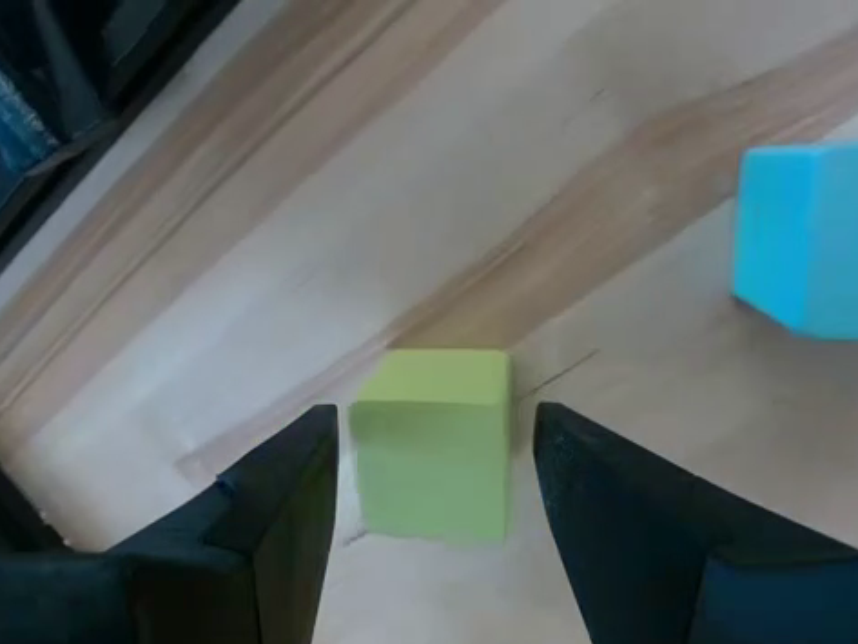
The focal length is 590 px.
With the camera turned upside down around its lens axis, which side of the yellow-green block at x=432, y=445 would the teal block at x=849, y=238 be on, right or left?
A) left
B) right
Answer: A)
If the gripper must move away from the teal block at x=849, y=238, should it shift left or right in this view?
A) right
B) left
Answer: B)
